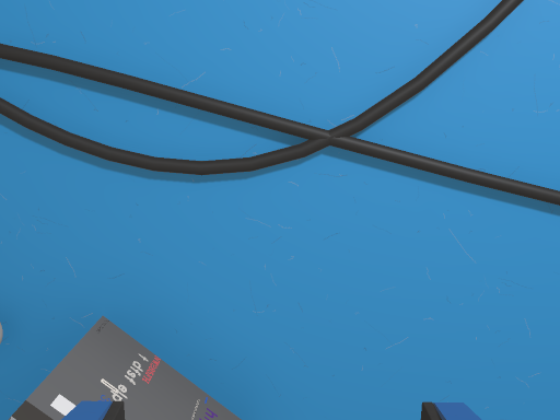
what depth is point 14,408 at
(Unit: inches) 9.4 inches.
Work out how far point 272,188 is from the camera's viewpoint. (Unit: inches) 8.4 inches.
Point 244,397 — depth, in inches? 9.3 inches.
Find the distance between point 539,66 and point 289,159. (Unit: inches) 4.4 inches.
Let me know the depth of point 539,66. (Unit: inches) 7.9 inches.
